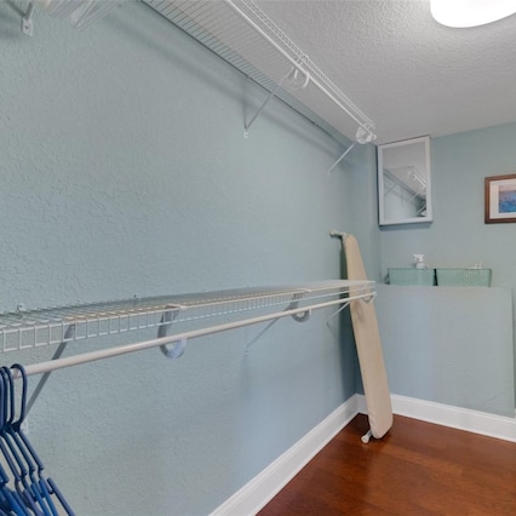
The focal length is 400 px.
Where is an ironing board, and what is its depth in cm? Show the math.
Location: (368, 348)
Endpoints: (347, 234), (383, 435)
Size in pixels = sqrt((383 - 347)**2 + (435 - 234)**2) = 204 px
True size ~ 141.4 cm
Distance from the camera = focal length * true size / size in pixels = 400 * 141.4 / 204 = 277.3 cm
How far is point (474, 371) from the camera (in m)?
2.82
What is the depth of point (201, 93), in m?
1.81
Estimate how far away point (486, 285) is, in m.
2.88
